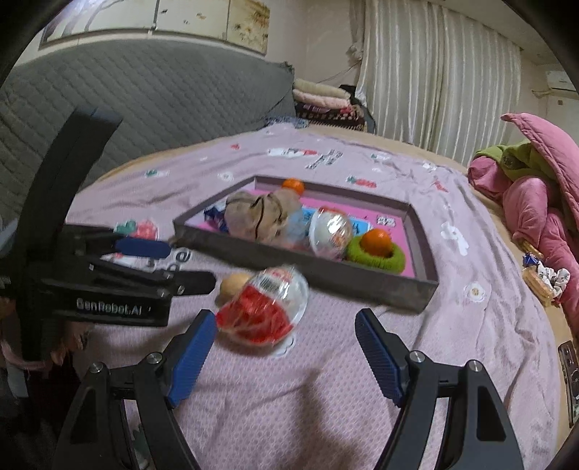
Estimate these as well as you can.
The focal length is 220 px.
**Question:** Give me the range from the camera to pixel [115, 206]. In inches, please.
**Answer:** ~12.8 inches.

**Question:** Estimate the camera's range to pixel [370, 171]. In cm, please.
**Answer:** ~57.3 centimetres.

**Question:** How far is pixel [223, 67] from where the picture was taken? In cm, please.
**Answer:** ~84.4 centimetres.

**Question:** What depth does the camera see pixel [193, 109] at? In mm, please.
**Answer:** ~781 millimetres.

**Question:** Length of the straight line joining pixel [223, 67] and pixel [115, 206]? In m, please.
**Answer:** ~1.047 metres.

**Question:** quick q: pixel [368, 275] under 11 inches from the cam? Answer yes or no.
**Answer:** Yes.

